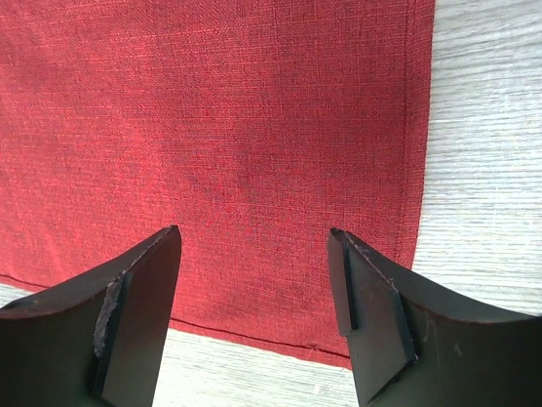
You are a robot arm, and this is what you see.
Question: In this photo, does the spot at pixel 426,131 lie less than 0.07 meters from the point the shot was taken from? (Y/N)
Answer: N.

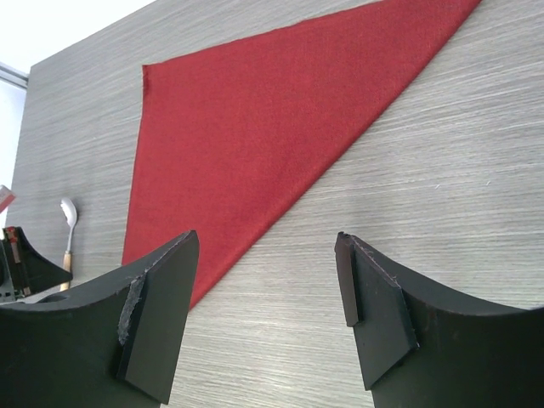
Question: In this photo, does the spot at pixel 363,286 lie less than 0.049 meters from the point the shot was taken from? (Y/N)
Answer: N.

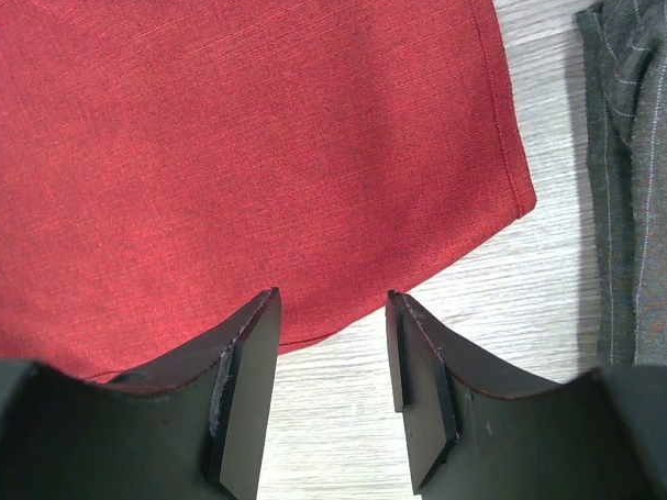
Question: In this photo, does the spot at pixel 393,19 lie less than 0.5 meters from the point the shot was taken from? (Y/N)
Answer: Y.

